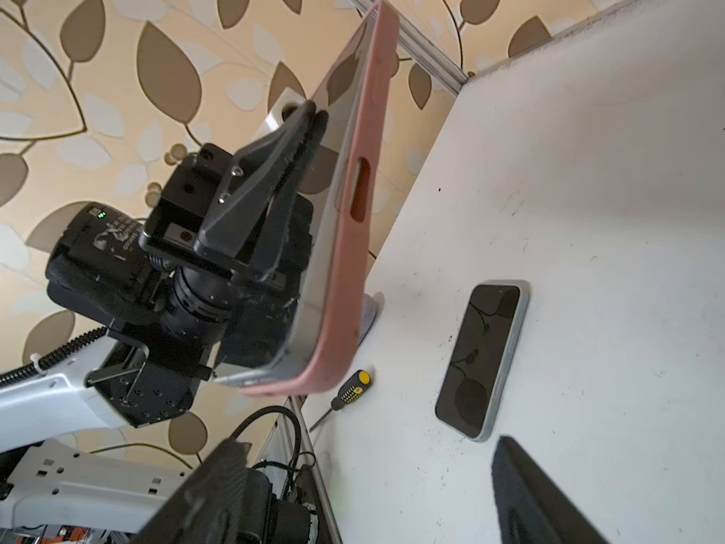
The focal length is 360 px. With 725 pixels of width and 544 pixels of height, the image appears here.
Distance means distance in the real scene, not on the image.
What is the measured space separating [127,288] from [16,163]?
0.54m

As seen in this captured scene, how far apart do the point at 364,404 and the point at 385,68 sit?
1.554 feet

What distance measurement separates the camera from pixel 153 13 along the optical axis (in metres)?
0.60

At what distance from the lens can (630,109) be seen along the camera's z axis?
0.35 m

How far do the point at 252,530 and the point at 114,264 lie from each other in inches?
13.00

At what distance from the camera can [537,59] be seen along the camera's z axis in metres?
0.53

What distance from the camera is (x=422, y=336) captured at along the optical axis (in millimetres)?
480

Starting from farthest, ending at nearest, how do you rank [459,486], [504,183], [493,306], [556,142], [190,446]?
[190,446], [504,183], [556,142], [493,306], [459,486]

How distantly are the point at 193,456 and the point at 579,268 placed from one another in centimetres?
76.4

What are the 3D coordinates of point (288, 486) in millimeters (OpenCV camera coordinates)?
(-112, 306, 568)

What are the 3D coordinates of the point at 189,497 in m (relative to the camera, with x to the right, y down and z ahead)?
(-0.034, 0.042, 0.074)

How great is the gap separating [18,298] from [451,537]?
73.0 centimetres

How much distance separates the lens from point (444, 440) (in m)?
0.38

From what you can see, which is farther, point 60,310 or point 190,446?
point 190,446

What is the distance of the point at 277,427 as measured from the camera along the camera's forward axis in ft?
2.47

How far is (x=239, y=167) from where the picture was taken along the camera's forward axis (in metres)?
0.22

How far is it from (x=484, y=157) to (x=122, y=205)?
61.9cm

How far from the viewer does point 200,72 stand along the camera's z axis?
0.64 metres

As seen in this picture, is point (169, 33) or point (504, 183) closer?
point (504, 183)

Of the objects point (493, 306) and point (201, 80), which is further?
point (201, 80)

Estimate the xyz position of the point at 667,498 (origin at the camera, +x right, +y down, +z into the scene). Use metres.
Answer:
(0.179, 0.124, 0.215)

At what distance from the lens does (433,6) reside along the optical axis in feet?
2.07

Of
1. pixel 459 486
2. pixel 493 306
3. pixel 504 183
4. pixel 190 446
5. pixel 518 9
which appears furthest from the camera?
pixel 190 446
